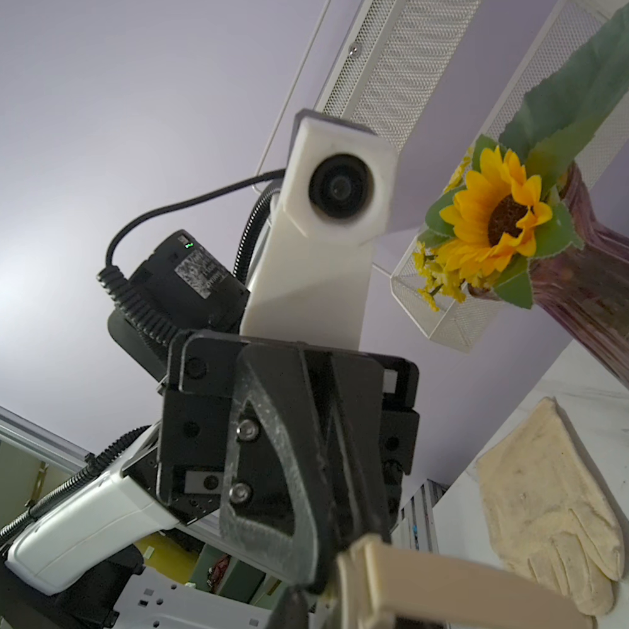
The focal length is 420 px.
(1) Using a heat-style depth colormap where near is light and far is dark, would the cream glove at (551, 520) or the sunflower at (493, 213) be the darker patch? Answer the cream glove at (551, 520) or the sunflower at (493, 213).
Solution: the cream glove
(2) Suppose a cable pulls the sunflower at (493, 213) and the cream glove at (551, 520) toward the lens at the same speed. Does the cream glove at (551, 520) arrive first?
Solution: no
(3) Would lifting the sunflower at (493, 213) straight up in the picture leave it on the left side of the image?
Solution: no
